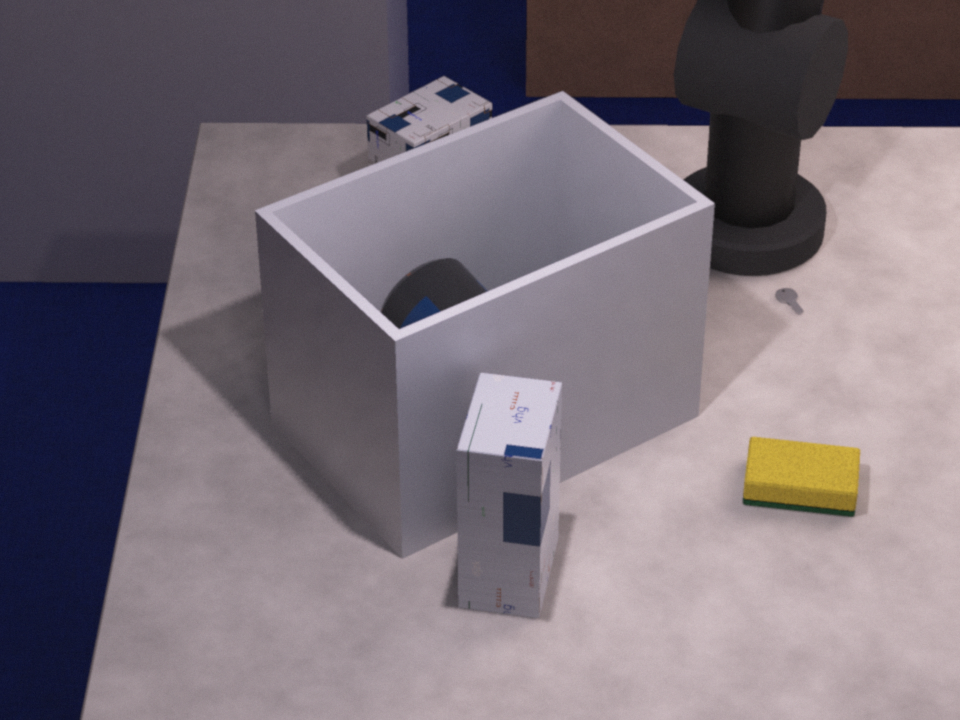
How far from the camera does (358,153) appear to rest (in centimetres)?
225.5

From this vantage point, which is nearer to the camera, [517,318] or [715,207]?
[517,318]

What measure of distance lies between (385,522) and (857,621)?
14.73 inches

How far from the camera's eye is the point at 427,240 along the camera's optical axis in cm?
192.0

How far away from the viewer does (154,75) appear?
124.23 inches

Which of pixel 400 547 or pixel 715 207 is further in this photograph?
pixel 715 207

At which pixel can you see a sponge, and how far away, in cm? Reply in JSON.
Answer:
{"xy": [802, 476], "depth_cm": 184.8}

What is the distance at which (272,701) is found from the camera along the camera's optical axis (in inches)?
66.79

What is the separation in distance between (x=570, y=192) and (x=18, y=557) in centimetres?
124.2

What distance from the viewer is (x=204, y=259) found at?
2121 mm

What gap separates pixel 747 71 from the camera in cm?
198.4

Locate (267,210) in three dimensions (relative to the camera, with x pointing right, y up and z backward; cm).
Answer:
(-16.6, 11.7, -180.2)

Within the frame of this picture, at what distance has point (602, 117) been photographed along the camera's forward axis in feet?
12.23

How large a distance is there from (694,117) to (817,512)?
1.95 m

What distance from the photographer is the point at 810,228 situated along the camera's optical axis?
6.877ft

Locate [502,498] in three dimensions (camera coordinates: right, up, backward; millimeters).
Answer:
(17, -102, -1690)

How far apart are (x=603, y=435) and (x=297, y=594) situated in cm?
28.8

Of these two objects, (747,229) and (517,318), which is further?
(747,229)
